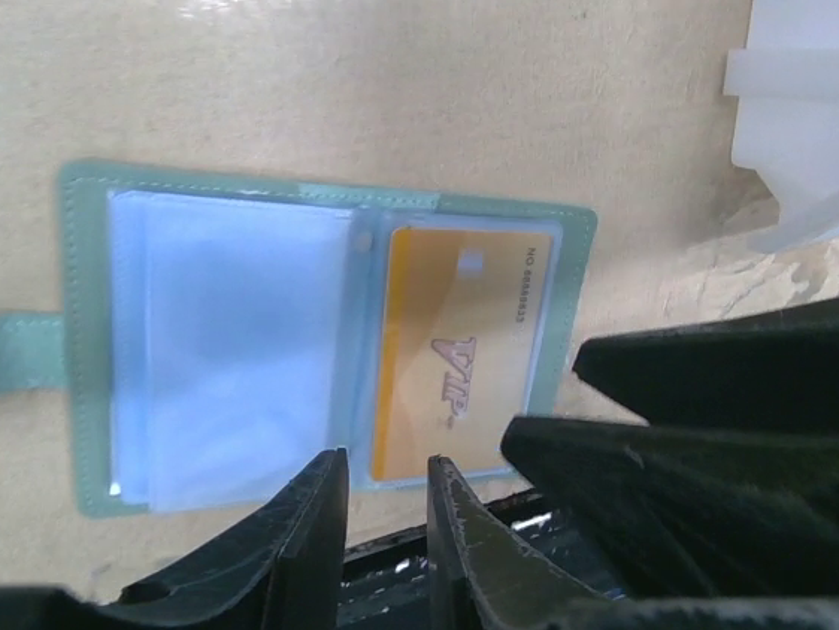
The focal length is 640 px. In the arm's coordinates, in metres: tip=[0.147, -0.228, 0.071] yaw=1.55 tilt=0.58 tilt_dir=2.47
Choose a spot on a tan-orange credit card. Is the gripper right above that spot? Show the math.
Tan-orange credit card: pixel (465, 273)
Spot straight below the gripper: (321, 370)
Offset right in the picture ≈ 0.048 m
Offset up in the picture ≈ 0.027 m
Picture right, in the arm's axes = (cos(yaw), sin(yaw)) = (cos(1.55), sin(1.55)) = (0.021, 1.000)
Picture up, in the arm's axes = (-sin(yaw), cos(yaw)) = (-1.000, 0.021)
Move = offset right · picture right + offset up · picture up = 0.048 · (0.021, 1.000) + 0.027 · (-1.000, 0.021) = (-0.026, 0.049) m
Target = tip + move = (0.147, -0.228) + (-0.026, 0.049) = (0.121, -0.179) m
Distance to move = √((-0.026)² + 0.049²) = 0.055 m
Lined up (within 0.02 m)? 0.055 ≥ 0.02, so no
